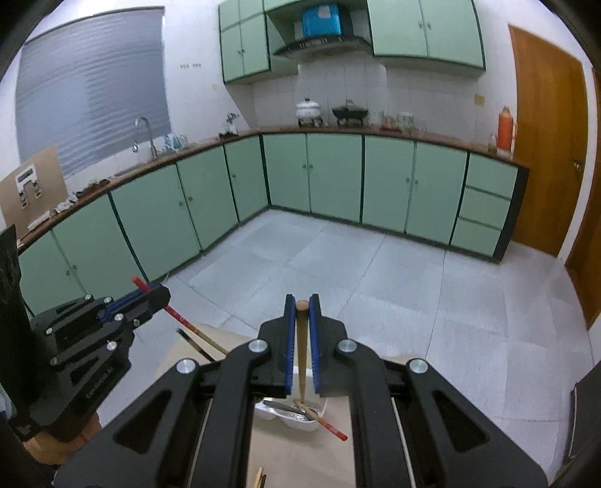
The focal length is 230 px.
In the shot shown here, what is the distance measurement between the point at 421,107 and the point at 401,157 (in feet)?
2.176

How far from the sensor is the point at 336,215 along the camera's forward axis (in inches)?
75.46

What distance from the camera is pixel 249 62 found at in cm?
160.1

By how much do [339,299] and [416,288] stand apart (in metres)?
0.475

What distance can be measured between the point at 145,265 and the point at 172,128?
124.1 cm

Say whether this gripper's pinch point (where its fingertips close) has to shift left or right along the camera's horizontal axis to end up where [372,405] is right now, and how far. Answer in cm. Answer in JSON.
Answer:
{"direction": "right", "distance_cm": 1.9}

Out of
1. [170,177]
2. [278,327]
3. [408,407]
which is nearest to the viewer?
[408,407]

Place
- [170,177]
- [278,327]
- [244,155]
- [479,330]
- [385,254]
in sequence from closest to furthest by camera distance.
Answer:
[278,327], [479,330], [170,177], [385,254], [244,155]

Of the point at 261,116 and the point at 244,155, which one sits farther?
the point at 261,116

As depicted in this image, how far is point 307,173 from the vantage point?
1845 mm

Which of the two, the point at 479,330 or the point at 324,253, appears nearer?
the point at 479,330

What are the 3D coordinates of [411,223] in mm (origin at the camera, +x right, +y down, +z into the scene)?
(808, -168, 1568)

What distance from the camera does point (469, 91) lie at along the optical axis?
3.772ft

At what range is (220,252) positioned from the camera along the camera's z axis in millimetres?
1705

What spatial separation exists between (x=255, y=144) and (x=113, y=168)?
1.257 meters

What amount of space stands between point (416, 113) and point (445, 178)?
728 mm

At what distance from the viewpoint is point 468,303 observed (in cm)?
107.0

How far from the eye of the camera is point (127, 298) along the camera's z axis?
12.9cm

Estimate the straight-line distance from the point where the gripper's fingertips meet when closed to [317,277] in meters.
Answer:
1.289

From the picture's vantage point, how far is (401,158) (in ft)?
4.482

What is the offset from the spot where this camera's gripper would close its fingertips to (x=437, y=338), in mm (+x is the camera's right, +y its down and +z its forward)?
(665, 419, 801)

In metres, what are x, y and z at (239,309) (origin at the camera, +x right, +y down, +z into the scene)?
(-0.343, 0.351, 1.212)

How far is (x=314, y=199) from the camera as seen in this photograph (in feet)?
6.407

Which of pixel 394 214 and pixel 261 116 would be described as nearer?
pixel 394 214

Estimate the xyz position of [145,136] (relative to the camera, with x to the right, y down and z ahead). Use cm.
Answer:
(-130.5, -92.3, 144.2)

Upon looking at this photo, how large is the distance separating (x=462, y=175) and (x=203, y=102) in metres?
2.294

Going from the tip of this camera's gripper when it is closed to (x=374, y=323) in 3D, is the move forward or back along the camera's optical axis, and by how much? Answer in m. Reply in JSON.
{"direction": "forward", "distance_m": 0.946}
